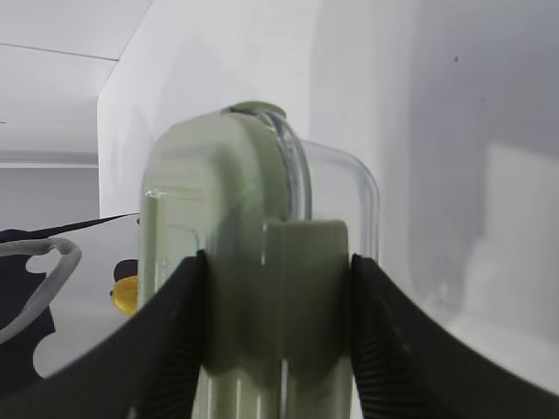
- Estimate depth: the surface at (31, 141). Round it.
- 108 centimetres from the camera.
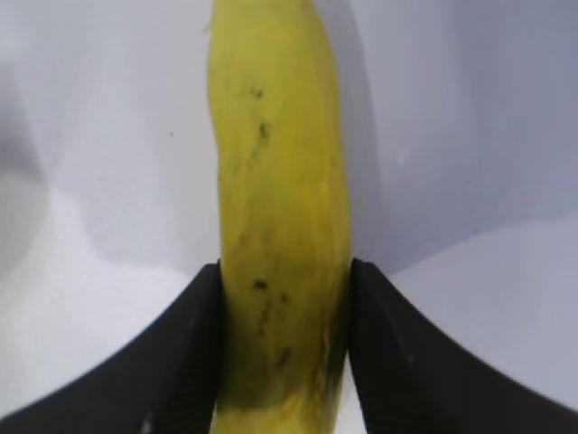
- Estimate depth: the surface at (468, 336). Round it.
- 14 centimetres from the camera.
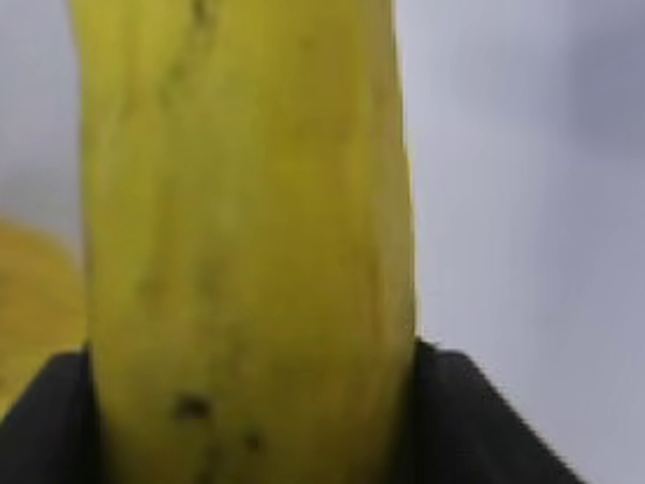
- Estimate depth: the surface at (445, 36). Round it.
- 28 centimetres from the camera.
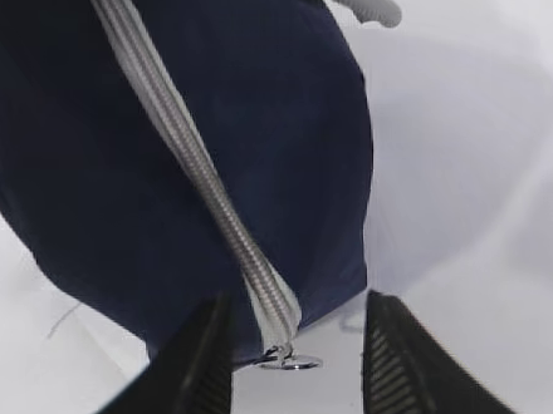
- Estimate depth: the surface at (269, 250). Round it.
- 18 centimetres from the camera.
